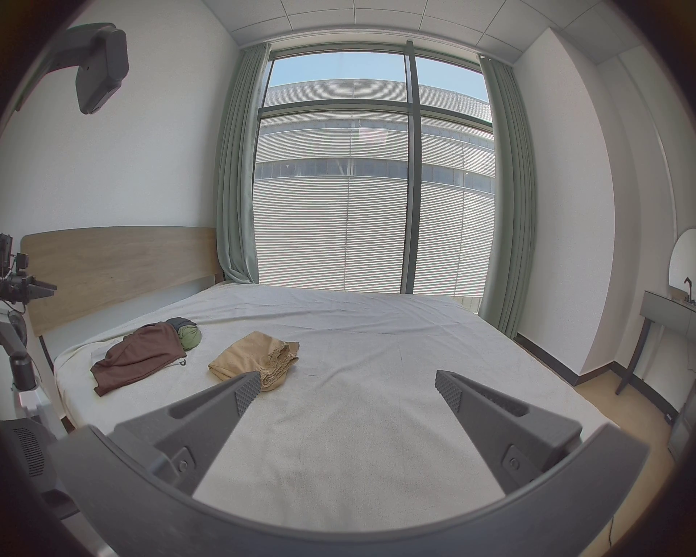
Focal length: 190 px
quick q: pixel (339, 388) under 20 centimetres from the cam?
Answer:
No.
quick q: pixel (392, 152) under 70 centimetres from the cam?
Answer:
No.
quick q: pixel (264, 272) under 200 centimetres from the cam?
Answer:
Yes.
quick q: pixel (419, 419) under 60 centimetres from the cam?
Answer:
Yes.
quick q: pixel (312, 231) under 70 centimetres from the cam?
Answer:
No.
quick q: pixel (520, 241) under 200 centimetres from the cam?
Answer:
Yes.
